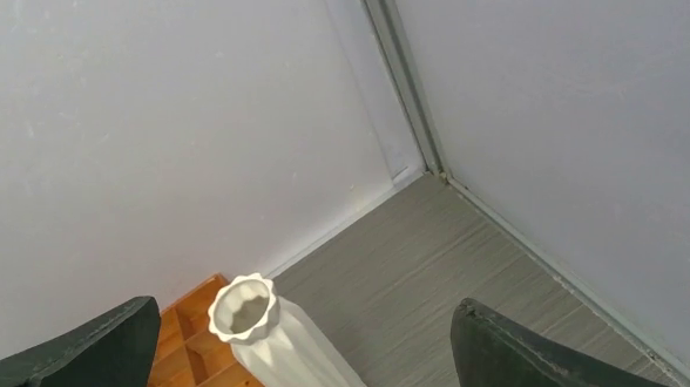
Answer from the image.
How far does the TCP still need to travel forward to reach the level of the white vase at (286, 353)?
Around 14.1 centimeters to go.

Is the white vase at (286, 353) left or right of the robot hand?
Left, no doubt.

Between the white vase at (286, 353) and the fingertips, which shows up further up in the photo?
In the photo, the fingertips appear further up.

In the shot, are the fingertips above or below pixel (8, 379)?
In the shot, the fingertips are above pixel (8, 379).

